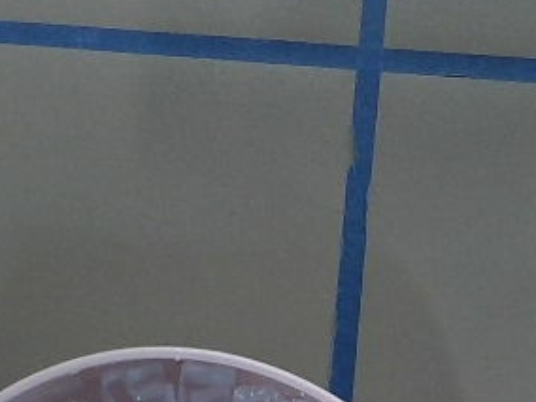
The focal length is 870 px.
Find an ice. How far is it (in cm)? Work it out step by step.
Location: (204, 385)
Edge pixels: (181, 389), (231, 395)
Apparent size = √((231 − 181)² + (395 − 389)²) = 50 px
Actual size ≈ 1.8 cm
Distance = focal length × actual size ÷ apparent size = 870 × 1.8 ÷ 50 = 31.3 cm
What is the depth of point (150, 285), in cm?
36.7
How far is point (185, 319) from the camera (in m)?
0.364
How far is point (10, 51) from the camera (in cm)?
37.9
